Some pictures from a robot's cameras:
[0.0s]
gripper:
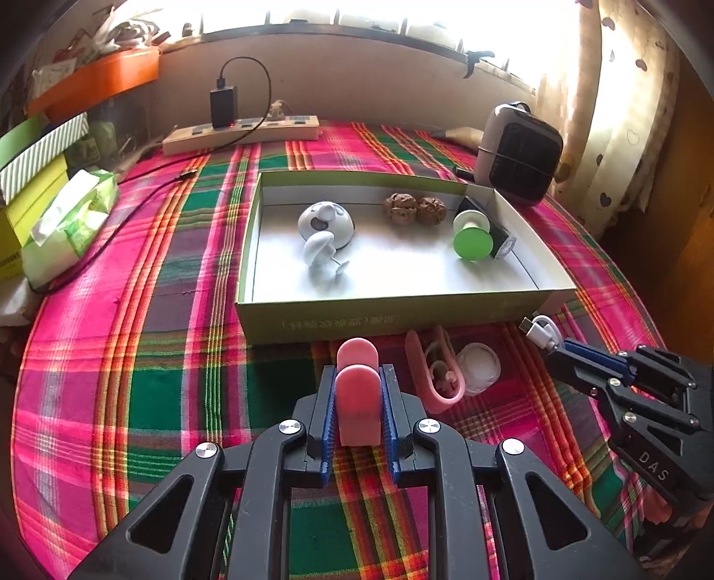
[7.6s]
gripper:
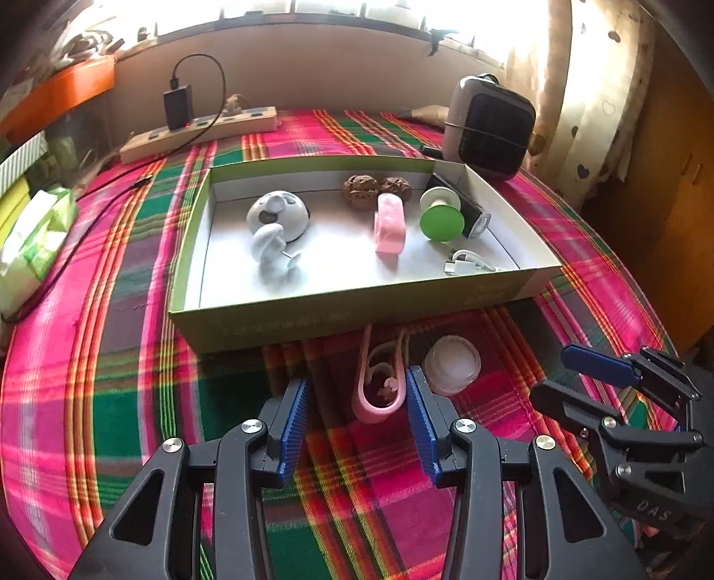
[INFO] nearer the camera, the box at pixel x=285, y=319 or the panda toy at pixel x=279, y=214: The box
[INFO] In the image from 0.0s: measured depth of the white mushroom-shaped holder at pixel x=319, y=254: 6.8 inches
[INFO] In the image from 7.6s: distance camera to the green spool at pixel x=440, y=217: 7.3 inches
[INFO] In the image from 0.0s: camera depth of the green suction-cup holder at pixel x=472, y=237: 7.9 inches
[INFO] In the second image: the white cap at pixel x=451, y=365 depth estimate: 4.8 inches
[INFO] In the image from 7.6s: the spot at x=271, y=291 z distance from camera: 6.1 inches
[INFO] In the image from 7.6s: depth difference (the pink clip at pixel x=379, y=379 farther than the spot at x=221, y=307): 1.2 inches
